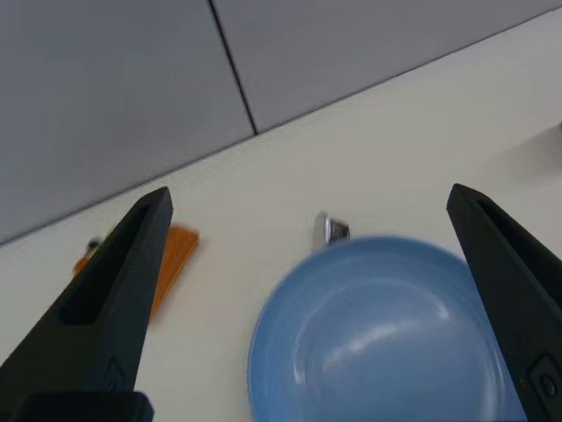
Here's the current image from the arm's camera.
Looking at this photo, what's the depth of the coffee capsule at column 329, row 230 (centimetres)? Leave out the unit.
34.8
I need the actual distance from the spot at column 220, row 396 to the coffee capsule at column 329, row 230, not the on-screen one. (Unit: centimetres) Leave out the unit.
16.3
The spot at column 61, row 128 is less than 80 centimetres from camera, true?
Yes.
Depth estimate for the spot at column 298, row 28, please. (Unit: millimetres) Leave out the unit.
319
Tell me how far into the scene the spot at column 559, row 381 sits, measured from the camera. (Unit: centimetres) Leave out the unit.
7.3
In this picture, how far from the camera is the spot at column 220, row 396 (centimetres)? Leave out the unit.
30.7
